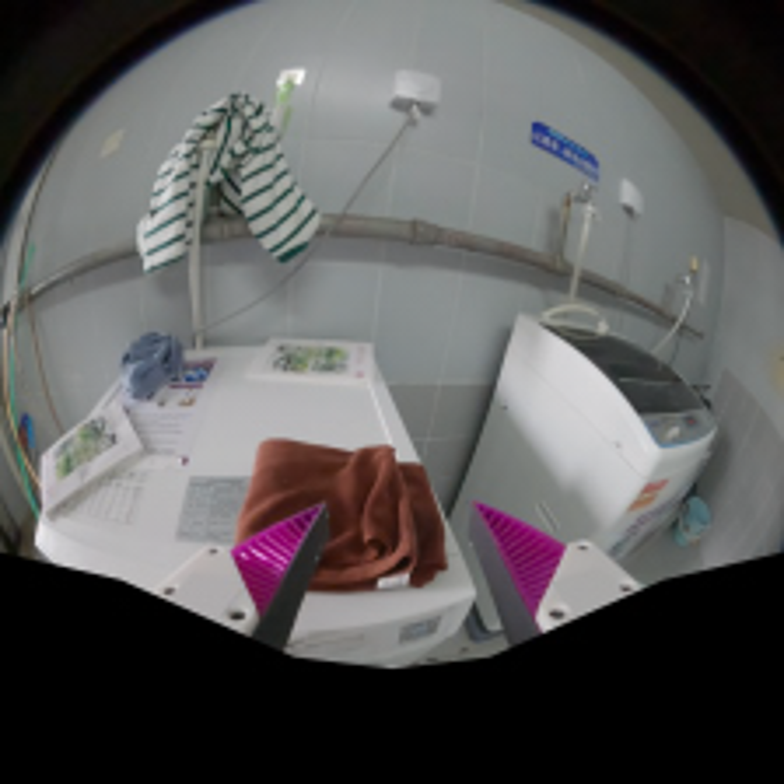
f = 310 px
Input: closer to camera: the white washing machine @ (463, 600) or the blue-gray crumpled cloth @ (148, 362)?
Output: white washing machine
